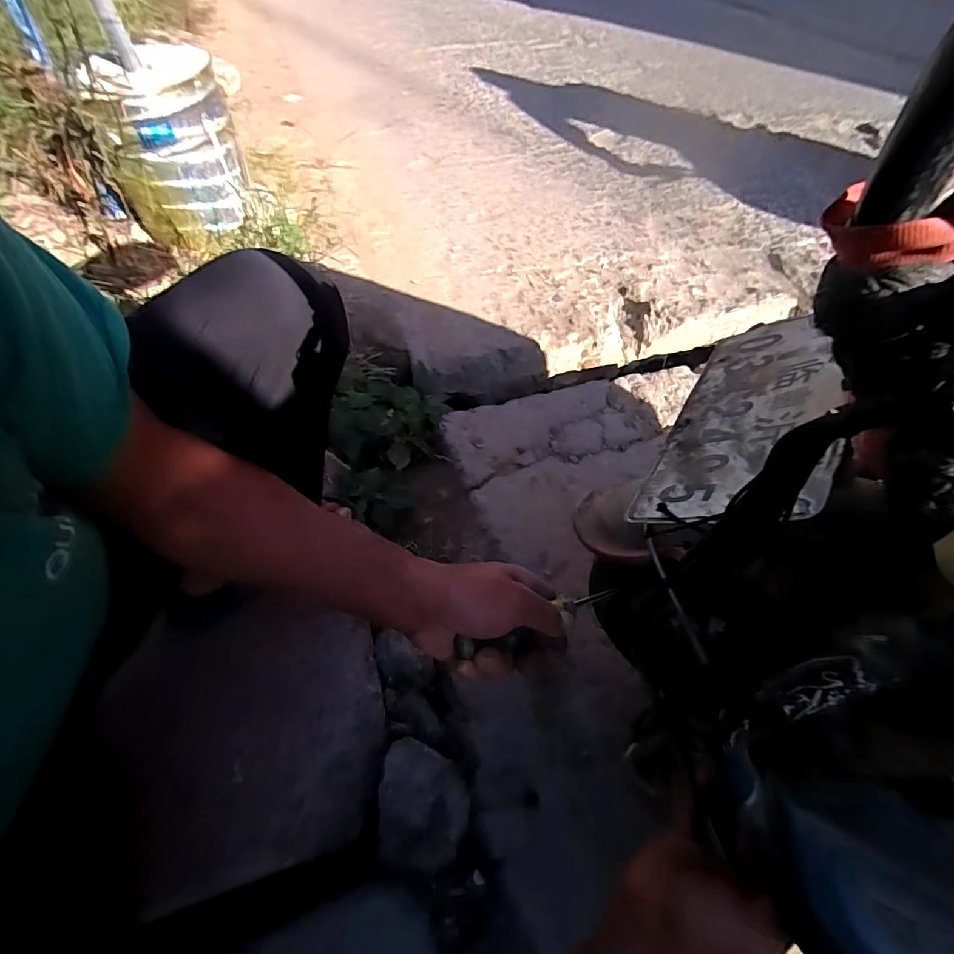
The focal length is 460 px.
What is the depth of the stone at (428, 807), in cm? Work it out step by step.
Opposite edges: (422, 742), (422, 874)
Real size: about 15.0 cm
Apparent size = 874 - 742 = 132 px
Depth = focal length * real size / apparent size = 460 * 15.0 / 132 = 52.3 cm
